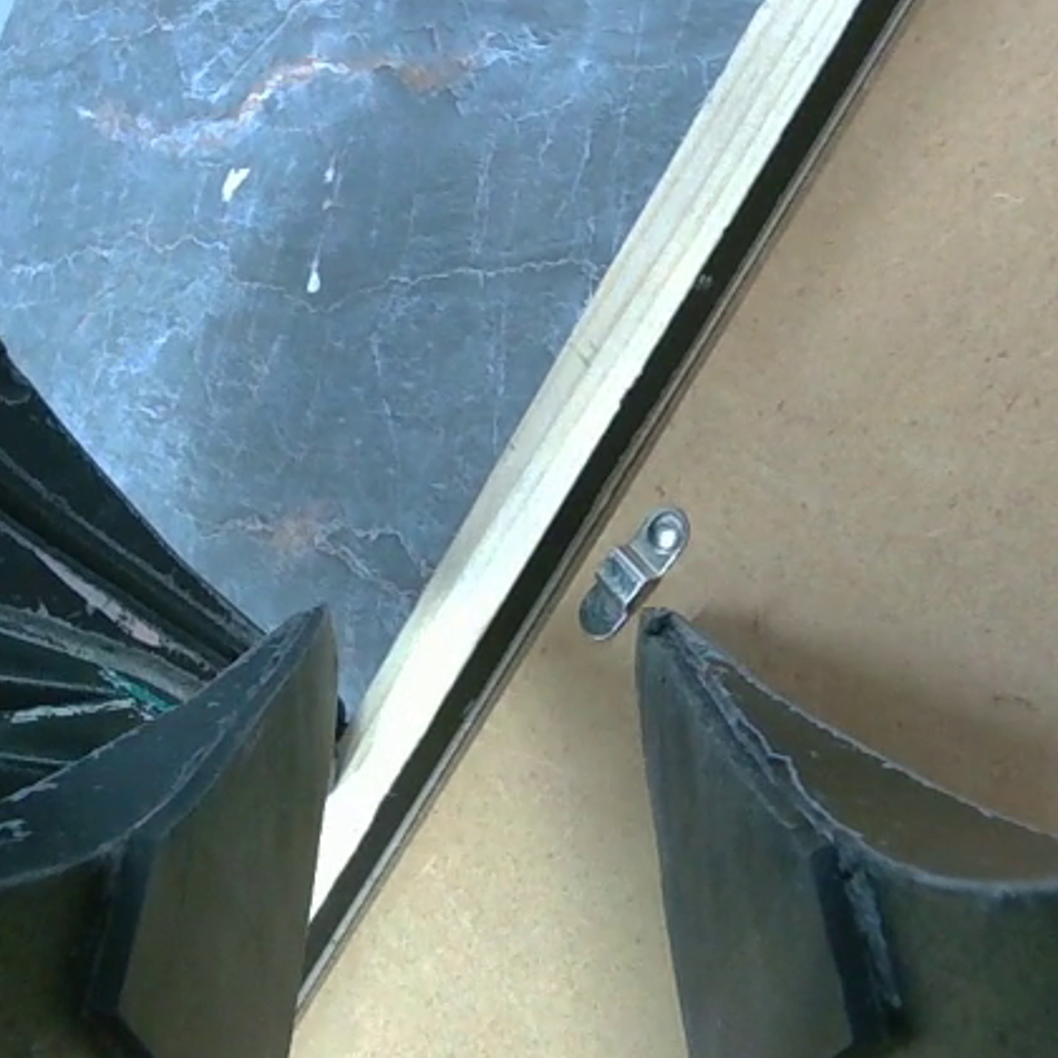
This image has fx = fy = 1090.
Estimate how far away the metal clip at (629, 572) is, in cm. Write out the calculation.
Actual span: about 2.3 cm
Opposite edges: (584, 628), (678, 513)
Span in pixels = sqrt((678 - 584)^2 + (628 - 513)^2) = 149 px
Depth = focal length * actual span / span in pixels = 1090 * 2.3 / 149 = 16.8 cm
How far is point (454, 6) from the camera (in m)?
0.222
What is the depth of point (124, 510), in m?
0.163
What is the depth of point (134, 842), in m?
0.072
